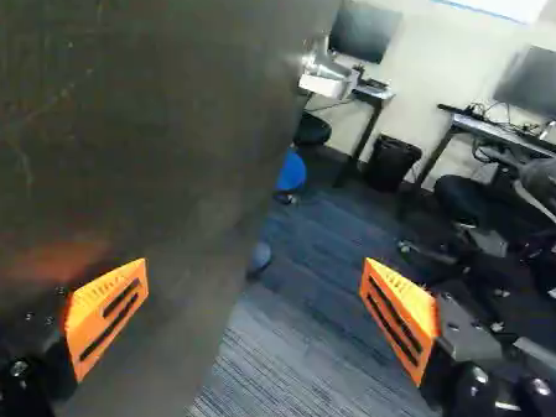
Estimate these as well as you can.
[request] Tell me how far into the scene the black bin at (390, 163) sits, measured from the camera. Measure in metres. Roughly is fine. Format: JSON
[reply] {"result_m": 2.57}
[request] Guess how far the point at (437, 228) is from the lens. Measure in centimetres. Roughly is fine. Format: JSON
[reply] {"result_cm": 237}
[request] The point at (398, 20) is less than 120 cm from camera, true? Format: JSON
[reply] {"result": false}
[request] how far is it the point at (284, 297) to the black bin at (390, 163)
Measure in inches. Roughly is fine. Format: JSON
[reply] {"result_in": 66}
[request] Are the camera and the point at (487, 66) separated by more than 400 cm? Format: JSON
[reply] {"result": false}
